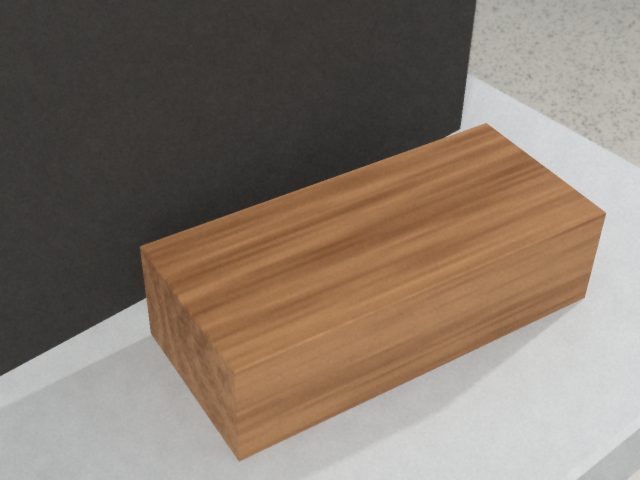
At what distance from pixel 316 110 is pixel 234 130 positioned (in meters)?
0.03

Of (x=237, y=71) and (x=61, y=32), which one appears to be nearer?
(x=61, y=32)

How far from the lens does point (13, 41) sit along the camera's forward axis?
236 mm

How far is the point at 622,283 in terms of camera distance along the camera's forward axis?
0.32 meters

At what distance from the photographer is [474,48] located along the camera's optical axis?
2075 millimetres

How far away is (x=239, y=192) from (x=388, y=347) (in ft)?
0.25

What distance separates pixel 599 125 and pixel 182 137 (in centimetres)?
167.7

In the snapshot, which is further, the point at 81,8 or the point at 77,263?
the point at 77,263

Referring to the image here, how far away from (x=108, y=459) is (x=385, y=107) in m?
0.15

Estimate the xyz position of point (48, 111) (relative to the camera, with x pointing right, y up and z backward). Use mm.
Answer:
(-68, 32, -252)

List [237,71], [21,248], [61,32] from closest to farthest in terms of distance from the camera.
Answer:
1. [61,32]
2. [21,248]
3. [237,71]

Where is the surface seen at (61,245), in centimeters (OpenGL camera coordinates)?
(-7.1, -0.2, -27.7)

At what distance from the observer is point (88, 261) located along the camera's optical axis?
0.943 ft

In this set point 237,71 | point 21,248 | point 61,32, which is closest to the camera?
point 61,32

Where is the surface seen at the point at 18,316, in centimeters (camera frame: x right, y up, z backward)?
(-8.4, -2.1, -28.0)

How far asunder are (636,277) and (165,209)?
0.15 metres

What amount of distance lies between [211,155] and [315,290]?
2.41 inches

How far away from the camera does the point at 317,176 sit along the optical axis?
341 mm

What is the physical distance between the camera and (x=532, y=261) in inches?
11.28

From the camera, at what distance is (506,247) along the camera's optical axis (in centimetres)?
28.0

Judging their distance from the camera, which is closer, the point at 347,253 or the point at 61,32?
the point at 61,32

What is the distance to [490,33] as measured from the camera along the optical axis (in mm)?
2126

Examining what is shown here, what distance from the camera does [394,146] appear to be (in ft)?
1.19
